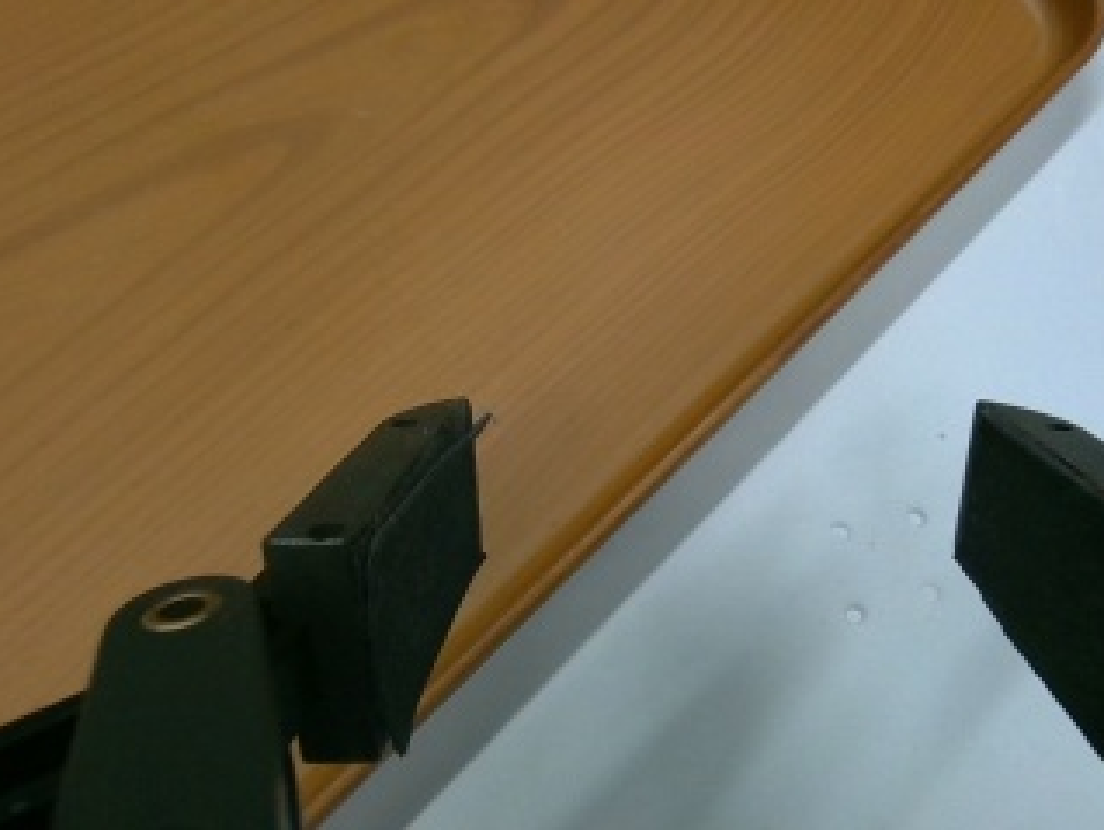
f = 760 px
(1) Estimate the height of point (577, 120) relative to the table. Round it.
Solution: Its height is 0 centimeters.
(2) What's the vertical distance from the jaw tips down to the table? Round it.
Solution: The drop is 3 centimeters.
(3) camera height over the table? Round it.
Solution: The camera is at 14 centimeters.
